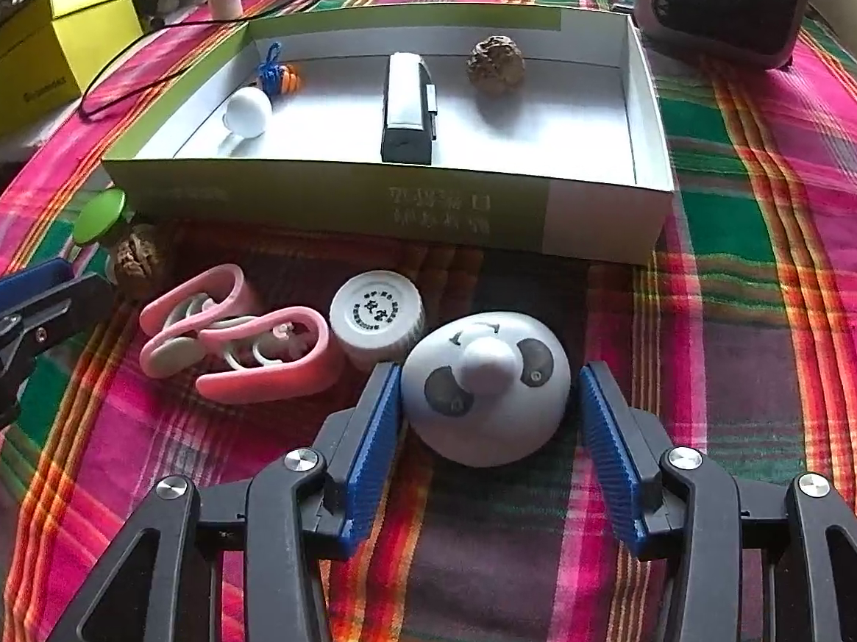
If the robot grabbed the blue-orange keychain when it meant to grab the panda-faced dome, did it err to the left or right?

left

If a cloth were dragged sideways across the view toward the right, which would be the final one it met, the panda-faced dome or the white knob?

the panda-faced dome

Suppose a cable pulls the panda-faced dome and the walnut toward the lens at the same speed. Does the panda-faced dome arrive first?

yes

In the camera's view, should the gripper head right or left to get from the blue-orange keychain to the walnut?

right

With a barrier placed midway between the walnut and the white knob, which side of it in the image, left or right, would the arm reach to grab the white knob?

left

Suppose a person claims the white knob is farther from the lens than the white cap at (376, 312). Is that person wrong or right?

right

